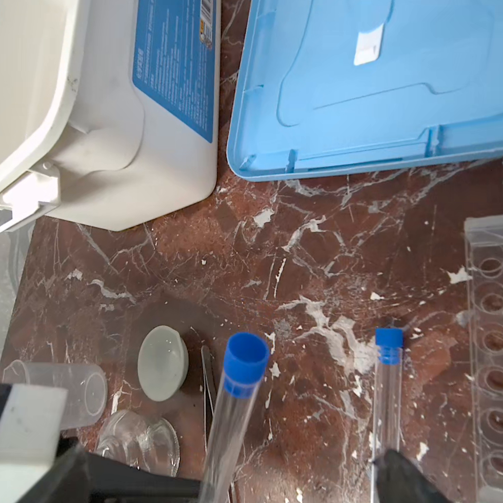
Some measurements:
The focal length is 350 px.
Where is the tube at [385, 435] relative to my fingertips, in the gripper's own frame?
The hand-frame displacement from the fingertips to the tube at [385, 435] is 0.102 metres to the right, 0.100 metres down and 0.087 metres forward.
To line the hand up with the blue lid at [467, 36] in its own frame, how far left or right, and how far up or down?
Move 0.159 metres to the right and 0.111 metres up.
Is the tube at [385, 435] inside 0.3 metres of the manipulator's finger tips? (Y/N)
Y
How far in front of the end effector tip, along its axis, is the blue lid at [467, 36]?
Roughly 0.200 metres ahead of the tips.
